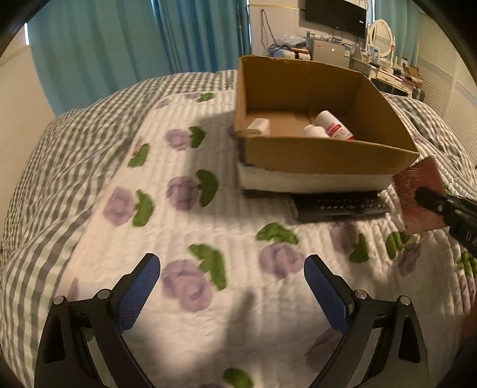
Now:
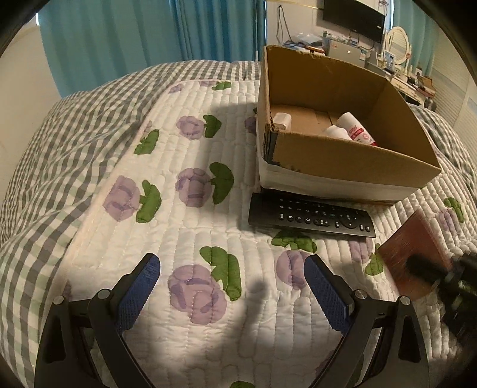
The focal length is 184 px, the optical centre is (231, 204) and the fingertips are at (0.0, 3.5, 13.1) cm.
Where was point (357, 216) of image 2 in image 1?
[338, 207]
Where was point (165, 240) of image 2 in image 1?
[159, 240]
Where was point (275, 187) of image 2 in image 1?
[255, 187]
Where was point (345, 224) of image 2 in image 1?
[326, 215]
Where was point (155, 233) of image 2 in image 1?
[150, 234]
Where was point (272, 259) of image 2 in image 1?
[257, 252]
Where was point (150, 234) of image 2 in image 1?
[146, 236]
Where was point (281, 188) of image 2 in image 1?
[261, 187]
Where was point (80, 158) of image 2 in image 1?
[79, 174]
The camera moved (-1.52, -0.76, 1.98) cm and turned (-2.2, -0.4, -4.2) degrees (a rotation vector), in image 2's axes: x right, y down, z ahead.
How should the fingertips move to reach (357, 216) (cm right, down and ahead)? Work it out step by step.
Same point in image 1: (338, 207)
Lens distortion: too large to triangulate
Estimated depth ~ 17.6 cm
Right of the camera ~ 14.6 cm
Down from the camera ~ 1.4 cm
From the fingertips = (right, down, depth) - fingertips = (14.6, 1.4, 17.6) - (0.0, 3.5, 13.1) = (14.6, -2.1, 4.5) cm
Would the fingertips close on that exact spot? no
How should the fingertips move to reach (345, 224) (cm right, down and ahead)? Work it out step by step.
Same point in image 1: (326, 215)
Lens distortion: too large to triangulate
Estimated depth ~ 17.1 cm
Right of the camera ~ 12.4 cm
Down from the camera ~ 2.2 cm
From the fingertips = (right, down, depth) - fingertips = (12.4, 2.2, 17.1) - (0.0, 3.5, 13.1) = (12.4, -1.3, 4.0) cm
Would the fingertips close on that exact spot? no
